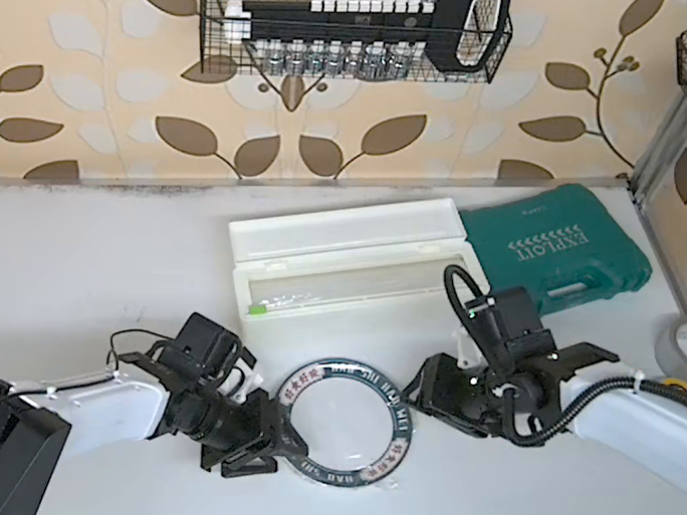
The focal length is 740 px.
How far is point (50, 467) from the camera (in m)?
0.51
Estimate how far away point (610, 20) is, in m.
1.03
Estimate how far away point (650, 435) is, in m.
0.56
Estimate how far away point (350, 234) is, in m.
1.06
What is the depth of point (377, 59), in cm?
88.9
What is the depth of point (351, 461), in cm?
91.7
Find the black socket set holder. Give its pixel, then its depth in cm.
(461, 21), 85.5 cm
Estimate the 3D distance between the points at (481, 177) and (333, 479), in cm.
62.3
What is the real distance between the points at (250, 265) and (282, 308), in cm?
8.3
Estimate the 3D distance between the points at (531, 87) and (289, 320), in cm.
52.7
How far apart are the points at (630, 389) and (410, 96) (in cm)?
64.7
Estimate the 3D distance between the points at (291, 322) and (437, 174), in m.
0.44
